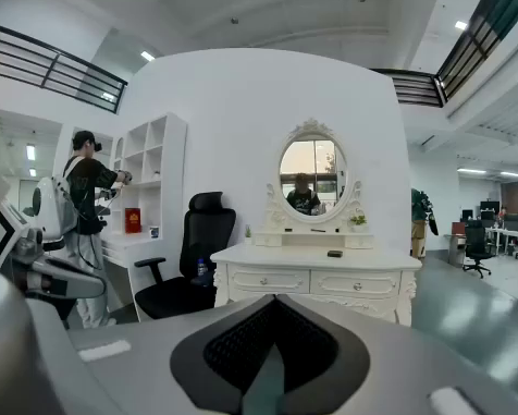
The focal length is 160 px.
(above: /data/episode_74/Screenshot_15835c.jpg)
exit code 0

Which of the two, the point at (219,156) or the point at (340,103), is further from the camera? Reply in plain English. The point at (219,156) is further.
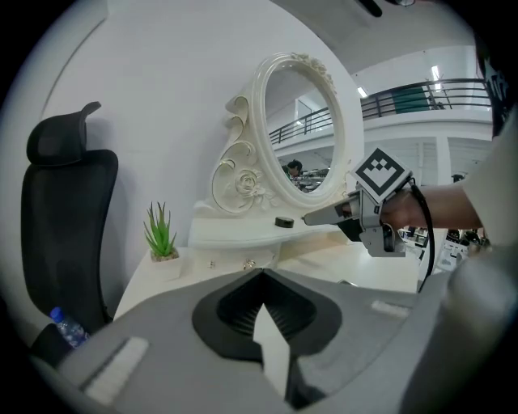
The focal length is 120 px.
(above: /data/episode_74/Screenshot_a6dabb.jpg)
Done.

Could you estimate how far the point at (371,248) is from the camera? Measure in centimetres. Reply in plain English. I'd say 15.4 cm.
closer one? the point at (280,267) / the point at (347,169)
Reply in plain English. The point at (280,267) is closest.
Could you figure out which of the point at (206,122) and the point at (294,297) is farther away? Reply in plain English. The point at (206,122), by depth.
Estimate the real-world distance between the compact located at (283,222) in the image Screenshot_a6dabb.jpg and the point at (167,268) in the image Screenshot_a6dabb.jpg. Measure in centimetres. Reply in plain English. roughly 26.0 cm
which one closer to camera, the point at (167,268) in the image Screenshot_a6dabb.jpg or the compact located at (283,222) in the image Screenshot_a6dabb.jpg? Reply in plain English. It looks like the point at (167,268) in the image Screenshot_a6dabb.jpg is nearer.
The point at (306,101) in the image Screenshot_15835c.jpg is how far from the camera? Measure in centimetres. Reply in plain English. Depth: 109.3 cm.
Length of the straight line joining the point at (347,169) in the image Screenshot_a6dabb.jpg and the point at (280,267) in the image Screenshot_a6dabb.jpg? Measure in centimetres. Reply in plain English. They're about 58.4 cm apart.
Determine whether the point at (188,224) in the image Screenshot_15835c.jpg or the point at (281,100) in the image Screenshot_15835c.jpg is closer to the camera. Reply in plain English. The point at (281,100) in the image Screenshot_15835c.jpg is closer to the camera.
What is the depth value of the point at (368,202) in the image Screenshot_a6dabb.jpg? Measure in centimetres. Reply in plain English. That's 14.3 cm.
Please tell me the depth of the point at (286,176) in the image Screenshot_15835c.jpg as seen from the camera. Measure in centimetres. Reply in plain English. About 114.0 cm from the camera.
